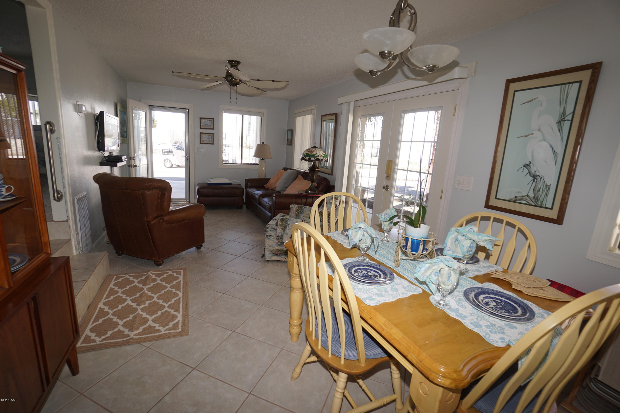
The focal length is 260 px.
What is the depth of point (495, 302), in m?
1.083
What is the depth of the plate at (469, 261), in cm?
167.4
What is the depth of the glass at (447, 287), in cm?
111.8
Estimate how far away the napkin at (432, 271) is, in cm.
105.5
